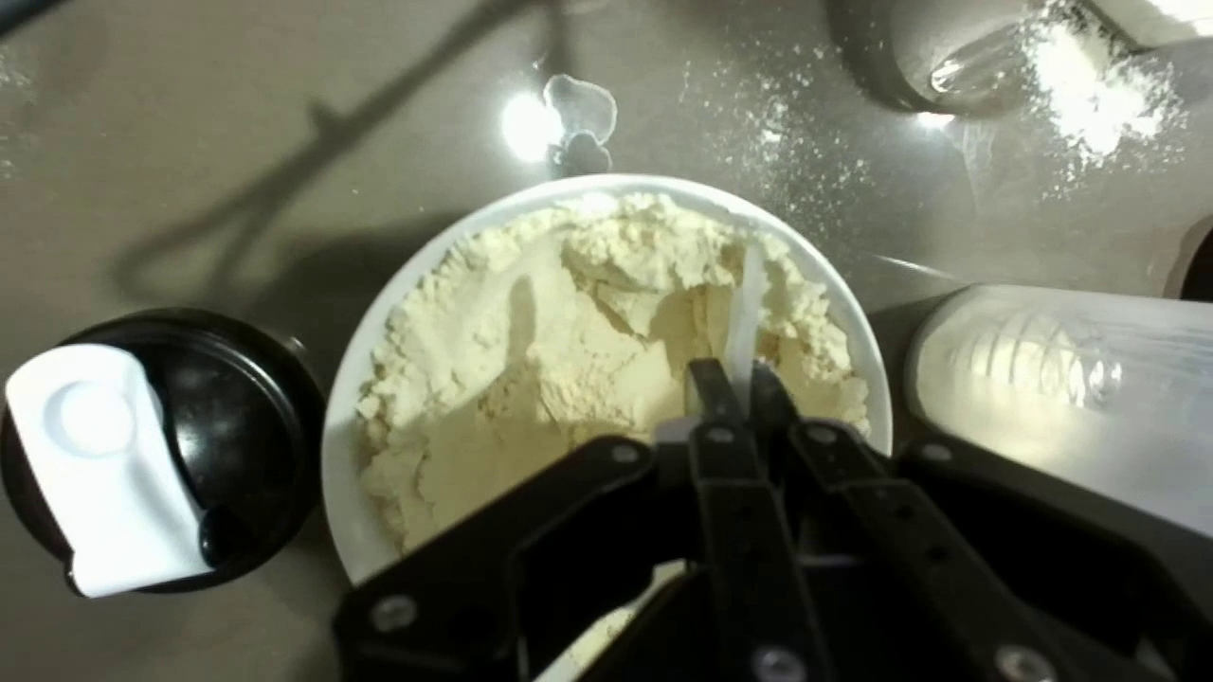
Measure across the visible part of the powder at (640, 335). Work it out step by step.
True size ≈ 13.2 cm
Edge pixels: (358, 408), (823, 289)
Size in the image = √((823 - 358)² + (408 - 289)²) = 480 px
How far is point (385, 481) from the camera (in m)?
0.189
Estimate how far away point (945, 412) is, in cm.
26.0
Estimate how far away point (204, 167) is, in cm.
22.7
